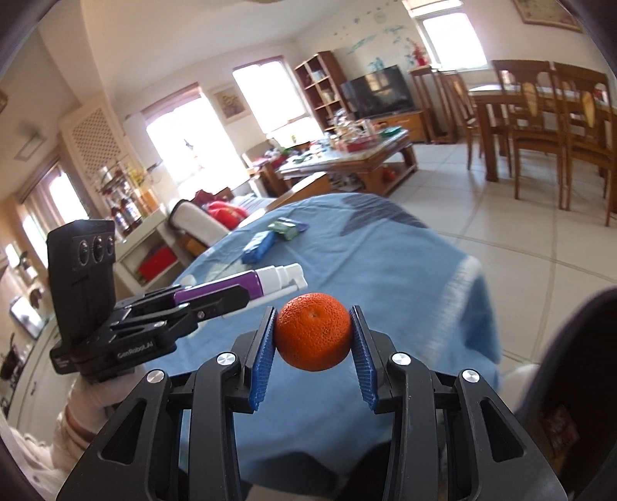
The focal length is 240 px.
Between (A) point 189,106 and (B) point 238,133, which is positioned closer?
(A) point 189,106

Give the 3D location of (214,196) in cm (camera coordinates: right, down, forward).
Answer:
(-127.6, -83.4, 296.7)

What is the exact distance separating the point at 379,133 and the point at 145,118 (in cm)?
342.9

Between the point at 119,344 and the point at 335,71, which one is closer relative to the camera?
the point at 119,344

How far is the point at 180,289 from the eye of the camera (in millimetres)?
194

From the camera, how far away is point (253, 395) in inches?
2.75

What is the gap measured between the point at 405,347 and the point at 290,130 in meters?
4.789

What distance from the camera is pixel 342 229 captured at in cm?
41.9

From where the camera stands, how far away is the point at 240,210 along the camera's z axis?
2052mm

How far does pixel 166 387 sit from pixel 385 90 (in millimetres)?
4215

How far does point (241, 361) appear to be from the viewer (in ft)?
0.268

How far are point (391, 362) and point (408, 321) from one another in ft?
0.531

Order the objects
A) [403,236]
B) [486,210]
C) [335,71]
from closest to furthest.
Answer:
[403,236] → [486,210] → [335,71]

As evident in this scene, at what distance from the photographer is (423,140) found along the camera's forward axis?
2956 millimetres

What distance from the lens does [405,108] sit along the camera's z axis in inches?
117.30

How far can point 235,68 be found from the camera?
3218 mm

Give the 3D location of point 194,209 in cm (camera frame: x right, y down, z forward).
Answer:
(-61.6, -26.0, 115.9)
